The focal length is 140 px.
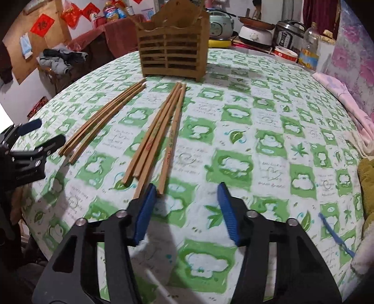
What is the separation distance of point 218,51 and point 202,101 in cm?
42.4

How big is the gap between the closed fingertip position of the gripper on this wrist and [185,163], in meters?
0.03

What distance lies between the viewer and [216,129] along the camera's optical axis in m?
0.18

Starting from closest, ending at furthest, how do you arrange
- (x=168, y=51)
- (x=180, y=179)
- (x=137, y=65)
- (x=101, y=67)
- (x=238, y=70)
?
(x=180, y=179)
(x=168, y=51)
(x=238, y=70)
(x=137, y=65)
(x=101, y=67)

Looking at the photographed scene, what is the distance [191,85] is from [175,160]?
0.17 metres

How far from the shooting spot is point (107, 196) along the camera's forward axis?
120mm

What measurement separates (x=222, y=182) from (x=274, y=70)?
0.46m

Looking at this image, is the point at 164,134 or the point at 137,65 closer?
the point at 164,134

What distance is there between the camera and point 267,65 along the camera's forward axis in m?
0.39

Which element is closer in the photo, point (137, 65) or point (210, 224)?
point (210, 224)

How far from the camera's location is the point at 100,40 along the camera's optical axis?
1.14m

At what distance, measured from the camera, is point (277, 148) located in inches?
5.98

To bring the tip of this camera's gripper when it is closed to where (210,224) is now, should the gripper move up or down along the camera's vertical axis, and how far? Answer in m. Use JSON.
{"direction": "down", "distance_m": 0.024}

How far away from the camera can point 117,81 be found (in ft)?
0.97

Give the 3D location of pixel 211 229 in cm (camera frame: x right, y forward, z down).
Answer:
(1.9, 10.2, 6.4)

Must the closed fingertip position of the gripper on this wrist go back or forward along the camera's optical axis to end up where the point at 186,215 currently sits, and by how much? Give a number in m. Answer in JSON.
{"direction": "back", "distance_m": 0.019}

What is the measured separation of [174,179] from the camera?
133 millimetres

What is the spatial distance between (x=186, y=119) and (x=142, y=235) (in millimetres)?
153

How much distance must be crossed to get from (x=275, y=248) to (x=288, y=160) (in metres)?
0.10

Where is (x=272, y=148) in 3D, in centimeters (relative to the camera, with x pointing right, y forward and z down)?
(10.4, 15.3, -0.2)

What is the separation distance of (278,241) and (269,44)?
102.0 cm

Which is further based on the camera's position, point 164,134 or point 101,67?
point 101,67

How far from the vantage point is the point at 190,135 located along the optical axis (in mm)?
170

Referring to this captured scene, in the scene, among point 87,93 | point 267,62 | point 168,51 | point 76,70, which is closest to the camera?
point 168,51

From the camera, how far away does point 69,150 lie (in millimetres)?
155

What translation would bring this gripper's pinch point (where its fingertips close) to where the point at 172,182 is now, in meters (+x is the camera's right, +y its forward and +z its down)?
(-0.015, 0.002, -0.006)

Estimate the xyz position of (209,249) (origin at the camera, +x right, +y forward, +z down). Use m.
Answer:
(0.017, 0.090, 0.077)
